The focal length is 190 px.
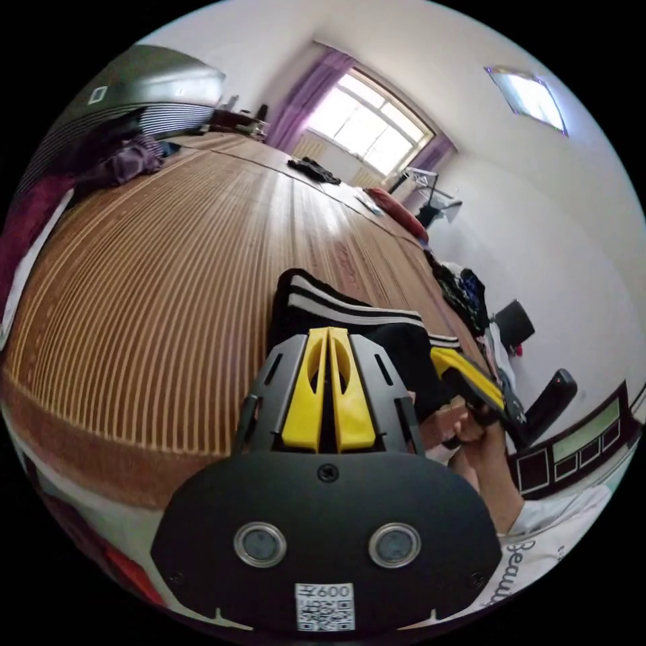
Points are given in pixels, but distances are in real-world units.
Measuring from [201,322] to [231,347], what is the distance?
6.6 cm

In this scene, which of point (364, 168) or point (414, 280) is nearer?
point (414, 280)

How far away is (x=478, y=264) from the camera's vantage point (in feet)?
10.11

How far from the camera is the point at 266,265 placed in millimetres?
428

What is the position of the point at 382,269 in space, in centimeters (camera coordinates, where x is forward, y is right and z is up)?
(82.9, 25.3, 28.3)

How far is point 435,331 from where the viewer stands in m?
0.80

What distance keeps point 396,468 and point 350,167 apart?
597.9cm

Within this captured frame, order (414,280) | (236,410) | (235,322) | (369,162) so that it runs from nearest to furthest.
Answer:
(236,410) → (235,322) → (414,280) → (369,162)

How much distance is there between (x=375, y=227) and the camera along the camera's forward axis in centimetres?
122.8

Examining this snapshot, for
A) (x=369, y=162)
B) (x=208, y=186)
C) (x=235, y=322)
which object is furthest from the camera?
(x=369, y=162)

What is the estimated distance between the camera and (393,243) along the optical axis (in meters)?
1.25

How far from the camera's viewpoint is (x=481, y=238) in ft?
9.95

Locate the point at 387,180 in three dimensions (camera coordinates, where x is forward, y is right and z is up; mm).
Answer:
(4075, 1647, 4110)

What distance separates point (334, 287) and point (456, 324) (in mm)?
887

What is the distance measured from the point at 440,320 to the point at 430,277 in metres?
0.48

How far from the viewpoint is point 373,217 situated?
4.552 feet

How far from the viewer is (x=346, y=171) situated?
4.06 m

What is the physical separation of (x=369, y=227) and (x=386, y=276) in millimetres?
554

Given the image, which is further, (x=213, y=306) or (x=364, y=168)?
(x=364, y=168)

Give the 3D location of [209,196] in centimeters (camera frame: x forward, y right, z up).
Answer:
(44.5, -37.4, 42.5)

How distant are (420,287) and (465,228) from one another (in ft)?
13.48

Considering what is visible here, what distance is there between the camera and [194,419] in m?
0.19

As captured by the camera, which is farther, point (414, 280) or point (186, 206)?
point (414, 280)
